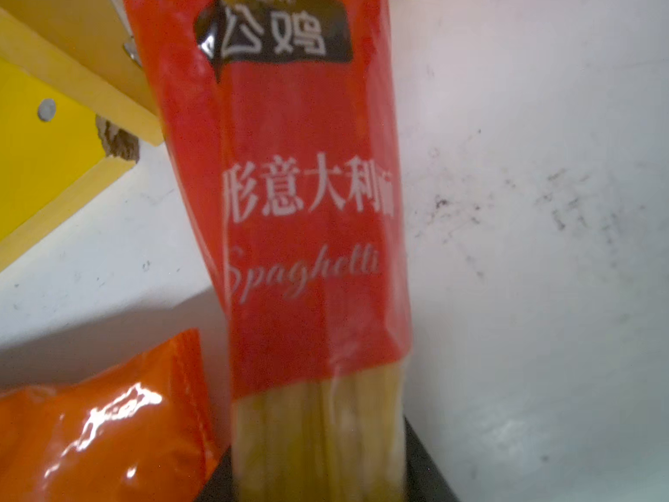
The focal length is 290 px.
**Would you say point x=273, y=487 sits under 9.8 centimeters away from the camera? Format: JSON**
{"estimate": true}

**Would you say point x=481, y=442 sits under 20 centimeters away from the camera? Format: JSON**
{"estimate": true}

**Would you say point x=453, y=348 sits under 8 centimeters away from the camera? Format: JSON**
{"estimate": false}

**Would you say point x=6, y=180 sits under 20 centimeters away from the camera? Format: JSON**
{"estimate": true}

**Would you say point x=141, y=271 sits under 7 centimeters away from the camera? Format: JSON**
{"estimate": false}

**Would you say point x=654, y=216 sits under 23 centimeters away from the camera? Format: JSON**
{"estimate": true}

